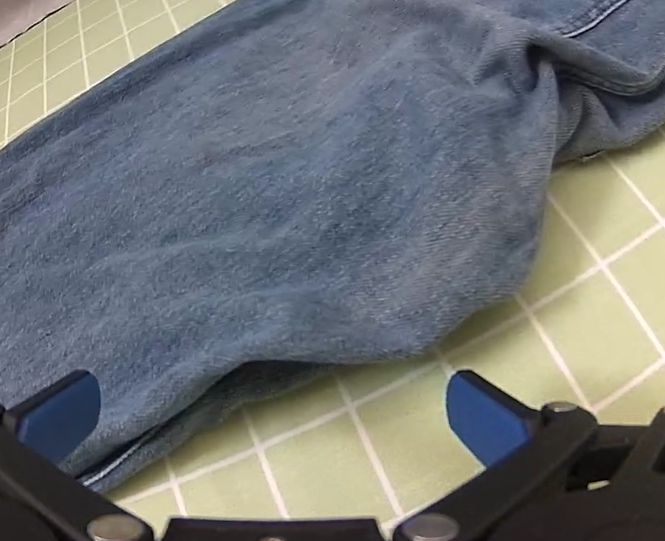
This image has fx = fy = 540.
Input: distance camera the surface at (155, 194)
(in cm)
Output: 24.2
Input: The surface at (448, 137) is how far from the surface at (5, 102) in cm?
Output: 36.7
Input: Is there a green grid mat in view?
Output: yes
